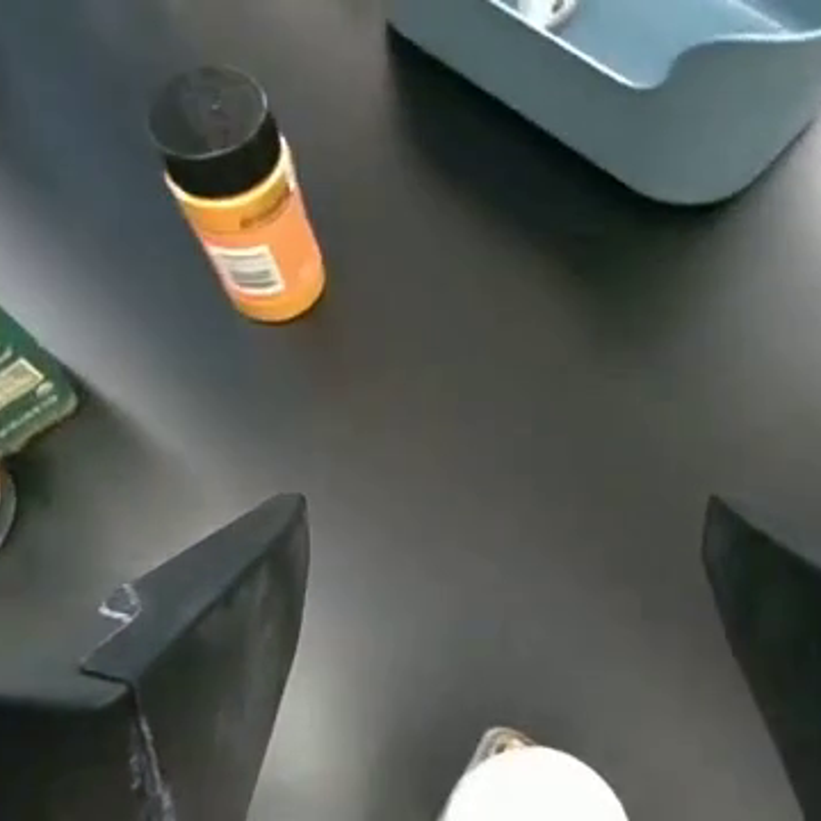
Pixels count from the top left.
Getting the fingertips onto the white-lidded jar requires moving 0.8 centimetres to the right, 9.2 centimetres down and 3.8 centimetres forward.
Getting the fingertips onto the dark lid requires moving 9.6 centimetres to the left, 5.6 centimetres up and 18.0 centimetres forward.
